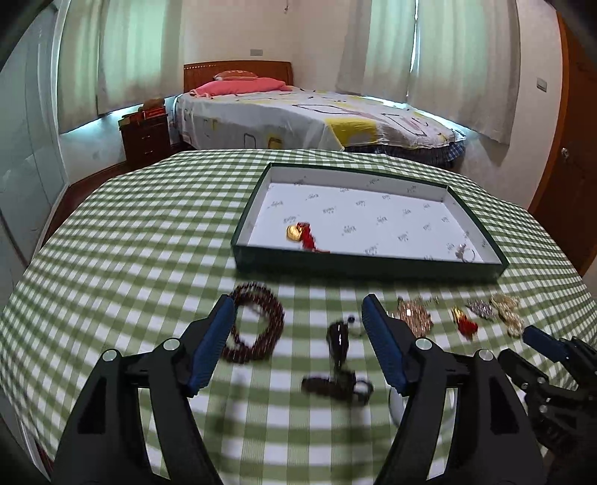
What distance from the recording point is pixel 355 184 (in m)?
0.370

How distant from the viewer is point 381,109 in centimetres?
119.4

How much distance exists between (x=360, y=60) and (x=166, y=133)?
187.6 cm

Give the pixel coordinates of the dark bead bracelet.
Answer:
(257, 325)

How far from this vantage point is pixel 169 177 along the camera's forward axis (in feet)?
1.316

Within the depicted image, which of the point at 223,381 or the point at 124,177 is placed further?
the point at 124,177

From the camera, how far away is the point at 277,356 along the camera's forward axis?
159 mm

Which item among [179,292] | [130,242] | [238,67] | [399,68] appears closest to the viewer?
[179,292]

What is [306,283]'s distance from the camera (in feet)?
0.712

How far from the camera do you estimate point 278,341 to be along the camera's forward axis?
169 millimetres

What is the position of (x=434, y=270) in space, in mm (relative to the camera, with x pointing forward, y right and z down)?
(206, 138, 31)

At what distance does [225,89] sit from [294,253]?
2.069 m

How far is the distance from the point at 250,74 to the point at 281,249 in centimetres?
233.0

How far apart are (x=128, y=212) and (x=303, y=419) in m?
0.376

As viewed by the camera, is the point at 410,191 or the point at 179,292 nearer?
the point at 179,292

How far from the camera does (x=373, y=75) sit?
1543 mm

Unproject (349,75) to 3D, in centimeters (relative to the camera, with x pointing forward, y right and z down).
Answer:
(174.6, 48.5, -157.5)

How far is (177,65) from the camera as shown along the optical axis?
1.486 m
